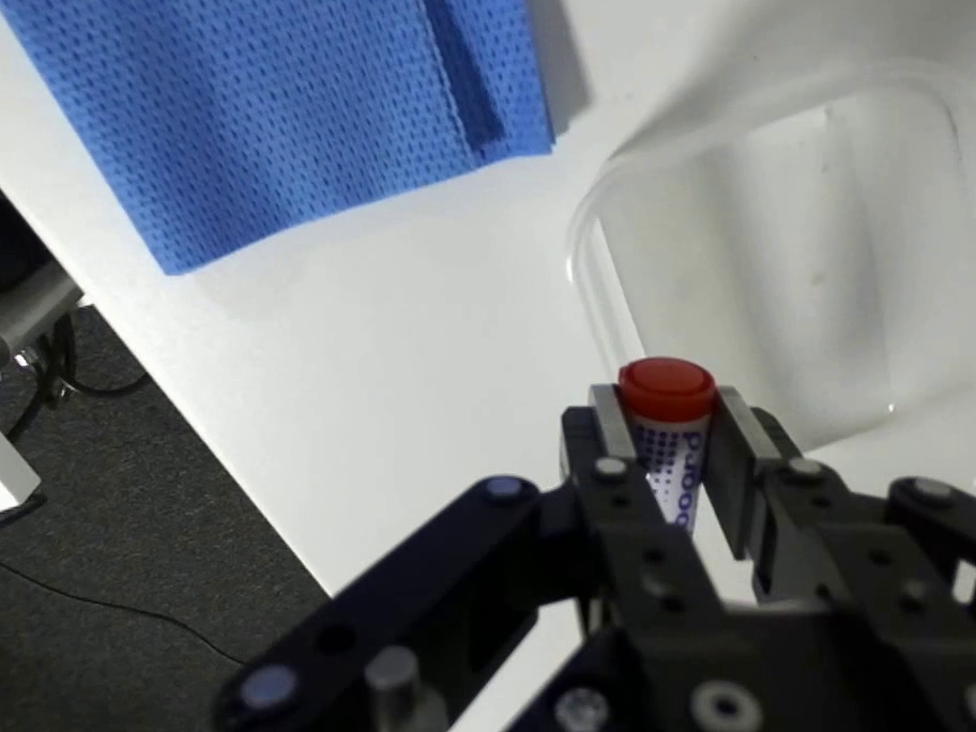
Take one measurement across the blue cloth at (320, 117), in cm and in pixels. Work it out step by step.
True size ≈ 13.6 cm
Endpoints: (69, 117), (547, 117)
Size in the image = 547 - 69 = 478 px
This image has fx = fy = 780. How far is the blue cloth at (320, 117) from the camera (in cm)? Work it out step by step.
Depth = focal length × true size / size in the image = 780 × 13.6 / 478 = 22.2 cm
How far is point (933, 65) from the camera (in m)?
0.247
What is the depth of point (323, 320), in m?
0.278
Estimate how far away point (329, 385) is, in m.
0.292
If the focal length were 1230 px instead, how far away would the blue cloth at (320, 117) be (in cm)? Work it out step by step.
Depth = focal length × true size / size in the image = 1230 × 13.6 / 478 = 35.0 cm
